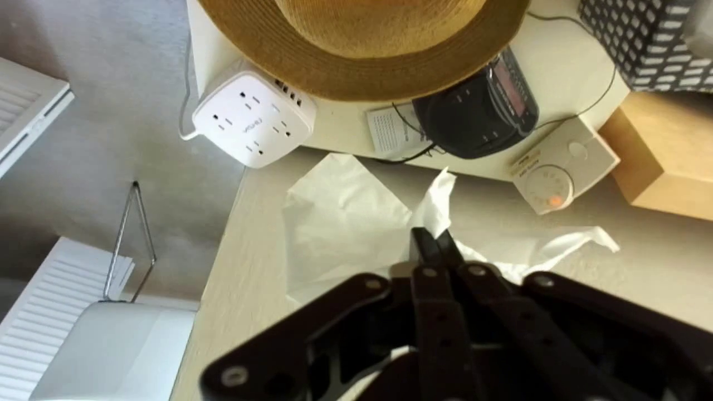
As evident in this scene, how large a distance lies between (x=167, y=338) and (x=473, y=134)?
118.6 cm

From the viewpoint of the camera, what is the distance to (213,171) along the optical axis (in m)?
1.464

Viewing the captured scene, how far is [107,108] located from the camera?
1.270 meters

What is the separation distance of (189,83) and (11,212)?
113.1 centimetres

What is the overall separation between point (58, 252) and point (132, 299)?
15.05 inches

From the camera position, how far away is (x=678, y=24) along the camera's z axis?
0.830 feet

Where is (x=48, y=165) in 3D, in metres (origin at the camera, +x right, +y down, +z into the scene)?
(-1.116, -0.136, 1.470)

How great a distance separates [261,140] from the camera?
45.0cm

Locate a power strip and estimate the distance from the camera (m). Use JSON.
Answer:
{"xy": [253, 117], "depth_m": 0.426}

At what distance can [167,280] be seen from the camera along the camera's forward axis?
206.5cm

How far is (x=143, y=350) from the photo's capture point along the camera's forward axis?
120.8cm

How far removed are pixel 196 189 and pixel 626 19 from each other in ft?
4.876

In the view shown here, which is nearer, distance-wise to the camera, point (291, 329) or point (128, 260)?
point (291, 329)

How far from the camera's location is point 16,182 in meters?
1.546

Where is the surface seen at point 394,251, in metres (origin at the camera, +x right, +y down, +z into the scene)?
(0.015, 0.020, 0.170)

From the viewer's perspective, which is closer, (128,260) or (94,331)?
(94,331)

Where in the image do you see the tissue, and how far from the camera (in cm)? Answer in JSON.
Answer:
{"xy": [346, 228], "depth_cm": 17.5}

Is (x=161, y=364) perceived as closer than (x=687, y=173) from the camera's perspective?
No

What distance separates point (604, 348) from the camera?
0.106 metres
